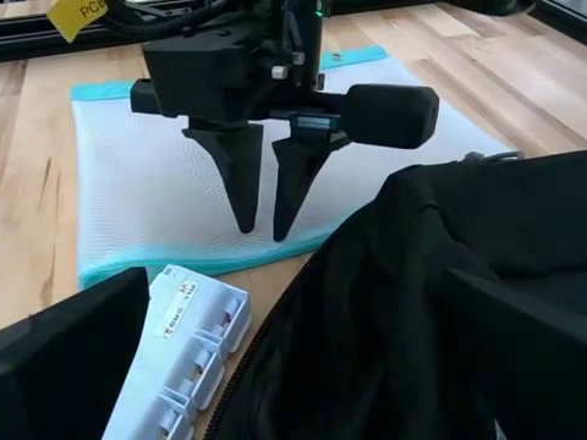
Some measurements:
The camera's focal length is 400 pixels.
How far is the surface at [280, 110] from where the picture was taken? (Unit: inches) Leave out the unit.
8.4

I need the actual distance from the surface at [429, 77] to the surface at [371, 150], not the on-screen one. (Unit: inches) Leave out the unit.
5.7

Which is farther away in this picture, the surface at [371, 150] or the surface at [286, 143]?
surface at [371, 150]

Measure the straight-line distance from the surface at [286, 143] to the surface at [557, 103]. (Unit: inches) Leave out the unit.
12.4

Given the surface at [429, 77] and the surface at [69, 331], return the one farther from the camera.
surface at [429, 77]

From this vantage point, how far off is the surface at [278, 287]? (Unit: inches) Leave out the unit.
9.7

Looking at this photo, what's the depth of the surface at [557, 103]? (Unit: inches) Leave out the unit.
15.6

